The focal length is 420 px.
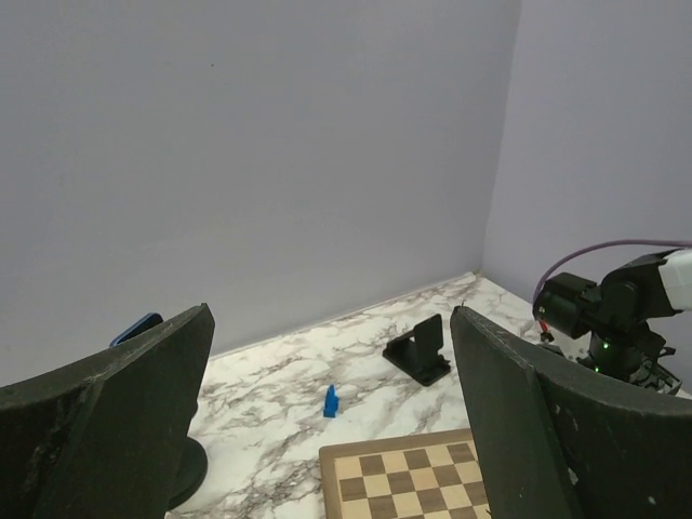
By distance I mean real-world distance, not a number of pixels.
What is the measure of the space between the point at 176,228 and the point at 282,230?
0.598 feet

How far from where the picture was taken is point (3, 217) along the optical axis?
1.801 ft

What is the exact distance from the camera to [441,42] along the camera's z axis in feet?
2.558

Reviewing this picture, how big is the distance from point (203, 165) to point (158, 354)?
59.9cm

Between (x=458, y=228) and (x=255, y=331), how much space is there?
52.6 centimetres

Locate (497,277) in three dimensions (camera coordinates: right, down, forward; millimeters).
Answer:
(378, 32, 1073)

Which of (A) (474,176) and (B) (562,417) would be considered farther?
(A) (474,176)

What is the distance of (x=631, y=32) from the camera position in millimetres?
690

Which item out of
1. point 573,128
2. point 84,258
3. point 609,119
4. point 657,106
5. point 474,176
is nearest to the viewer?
point 84,258

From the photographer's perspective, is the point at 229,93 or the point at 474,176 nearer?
the point at 229,93

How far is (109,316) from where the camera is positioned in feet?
2.197

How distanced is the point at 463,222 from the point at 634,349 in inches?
22.28

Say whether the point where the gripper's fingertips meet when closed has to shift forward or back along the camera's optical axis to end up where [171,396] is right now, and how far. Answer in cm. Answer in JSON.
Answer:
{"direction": "back", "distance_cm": 3.3}

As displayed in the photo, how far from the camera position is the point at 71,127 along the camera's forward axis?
21.56 inches

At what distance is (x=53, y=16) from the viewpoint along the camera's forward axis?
49.7 cm

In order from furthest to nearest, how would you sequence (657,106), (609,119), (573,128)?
(573,128)
(609,119)
(657,106)

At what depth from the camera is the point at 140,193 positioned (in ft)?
2.038

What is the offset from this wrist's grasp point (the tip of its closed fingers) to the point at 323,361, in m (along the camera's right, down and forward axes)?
(-0.040, 0.160, 0.632)

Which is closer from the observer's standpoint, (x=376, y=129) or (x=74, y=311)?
(x=74, y=311)

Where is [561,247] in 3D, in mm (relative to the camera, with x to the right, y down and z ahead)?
(453, -38, 895)

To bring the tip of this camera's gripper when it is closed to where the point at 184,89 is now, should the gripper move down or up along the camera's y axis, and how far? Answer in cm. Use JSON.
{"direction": "up", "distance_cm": 26.8}

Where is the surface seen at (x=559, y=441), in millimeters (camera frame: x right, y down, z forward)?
(38, 32, 75)

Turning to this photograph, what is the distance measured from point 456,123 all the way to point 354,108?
9.98 inches

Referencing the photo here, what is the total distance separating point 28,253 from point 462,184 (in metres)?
0.811

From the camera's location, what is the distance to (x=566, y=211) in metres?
0.869

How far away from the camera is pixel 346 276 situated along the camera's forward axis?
34.94 inches

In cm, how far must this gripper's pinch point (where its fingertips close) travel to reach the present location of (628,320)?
43.6
